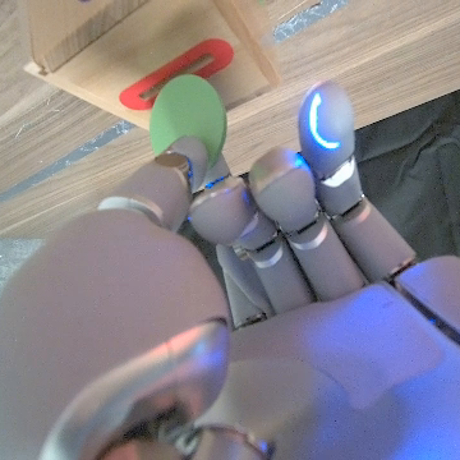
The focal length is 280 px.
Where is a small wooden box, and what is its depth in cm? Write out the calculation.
Location: (111, 46)
Edges: (28, 64), (274, 64)
Size in pixels = 274 − 28 = 246 px
Actual size ≈ 10.9 cm
Distance = focal length × actual size ÷ size in pixels = 280 × 10.9 ÷ 246 = 12.4 cm
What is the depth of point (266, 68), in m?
0.151
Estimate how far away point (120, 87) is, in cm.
13.8
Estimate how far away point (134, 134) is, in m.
0.338
